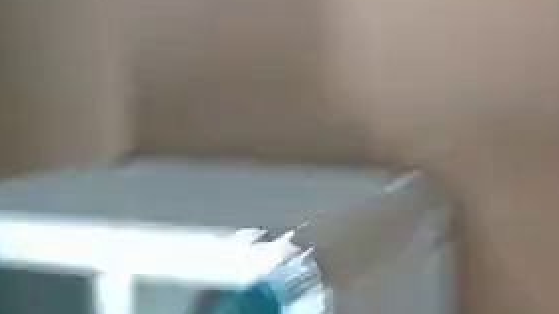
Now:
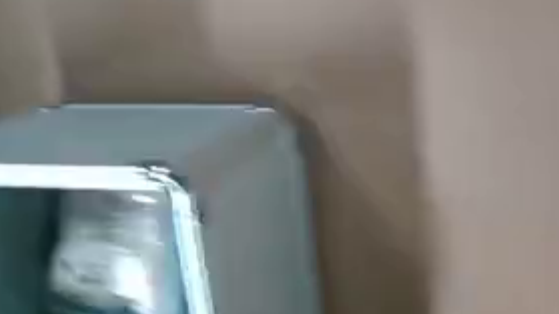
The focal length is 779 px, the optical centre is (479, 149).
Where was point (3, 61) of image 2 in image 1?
[59, 102]
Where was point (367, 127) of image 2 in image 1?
[543, 221]
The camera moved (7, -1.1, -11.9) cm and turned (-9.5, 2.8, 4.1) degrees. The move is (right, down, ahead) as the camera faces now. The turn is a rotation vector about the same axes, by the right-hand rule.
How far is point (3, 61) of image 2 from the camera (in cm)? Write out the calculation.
Same point in image 1: (59, 102)
Lens distortion: too large to triangulate
Depth ≈ 44.3 cm
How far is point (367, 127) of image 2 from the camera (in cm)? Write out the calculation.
Same point in image 1: (543, 221)
Lens distortion: small
Corrected for the turn = (543, 221) rotated by (9.5, -2.8, -4.1) degrees = (505, 88)
Disparity in x = 505 - 367 = 138 px
Pixels from centre = 505 - 479 = 26 px
Depth = (focal length × move right - pixels from centre × move ahead) / disparity = (779 × 7 - 26 × (-11.9)) / 138 = (5453 - (-309.4)) / 138 = 5762.4 / 138 = 41.8 cm
